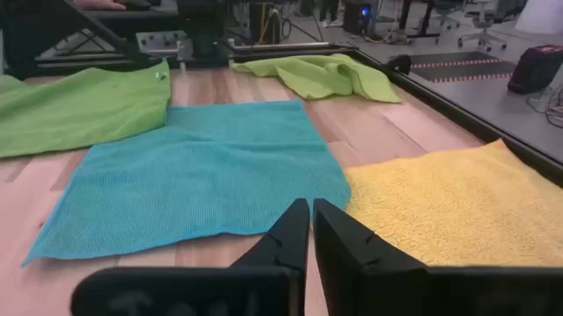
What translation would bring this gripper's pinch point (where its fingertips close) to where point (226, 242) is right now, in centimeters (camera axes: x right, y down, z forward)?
(-5.9, 5.3, 13.7)

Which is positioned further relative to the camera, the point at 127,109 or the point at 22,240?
the point at 127,109

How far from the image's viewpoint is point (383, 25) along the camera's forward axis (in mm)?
5032

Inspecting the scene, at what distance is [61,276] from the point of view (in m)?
0.217

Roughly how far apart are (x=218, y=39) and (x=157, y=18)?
413 millimetres

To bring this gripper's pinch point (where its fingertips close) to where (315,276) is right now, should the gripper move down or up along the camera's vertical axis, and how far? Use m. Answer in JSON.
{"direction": "down", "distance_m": 0.072}

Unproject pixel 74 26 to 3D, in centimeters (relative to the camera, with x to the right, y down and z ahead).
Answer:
(-45.9, -29.4, 62.2)

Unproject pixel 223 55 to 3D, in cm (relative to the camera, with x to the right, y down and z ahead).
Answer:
(-13.4, -23.9, 65.1)

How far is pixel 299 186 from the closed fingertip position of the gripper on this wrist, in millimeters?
199

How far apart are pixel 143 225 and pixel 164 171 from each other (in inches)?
3.21

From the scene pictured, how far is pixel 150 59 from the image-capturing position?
0.621 metres

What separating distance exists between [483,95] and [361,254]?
11.794 ft

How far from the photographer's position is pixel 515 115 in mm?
2549

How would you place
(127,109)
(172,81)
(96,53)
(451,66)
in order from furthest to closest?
(451,66)
(96,53)
(172,81)
(127,109)

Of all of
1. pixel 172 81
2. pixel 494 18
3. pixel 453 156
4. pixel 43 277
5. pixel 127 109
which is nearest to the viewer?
pixel 43 277

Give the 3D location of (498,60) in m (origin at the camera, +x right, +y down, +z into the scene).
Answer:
(3.041, -1.410, 3.971)

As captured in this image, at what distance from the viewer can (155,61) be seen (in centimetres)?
62.2

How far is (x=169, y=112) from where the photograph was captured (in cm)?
44.5

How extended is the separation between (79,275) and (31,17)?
623 mm

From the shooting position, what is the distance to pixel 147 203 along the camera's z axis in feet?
0.932

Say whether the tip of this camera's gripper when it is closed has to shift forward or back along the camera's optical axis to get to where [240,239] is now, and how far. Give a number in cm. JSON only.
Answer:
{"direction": "forward", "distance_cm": 14.0}

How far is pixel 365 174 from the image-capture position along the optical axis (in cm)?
32.3

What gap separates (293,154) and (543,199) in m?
0.271

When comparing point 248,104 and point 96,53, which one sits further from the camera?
point 96,53

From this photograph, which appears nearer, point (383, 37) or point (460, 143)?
point (460, 143)

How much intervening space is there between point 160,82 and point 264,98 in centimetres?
21.1

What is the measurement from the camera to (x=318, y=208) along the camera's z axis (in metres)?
0.096
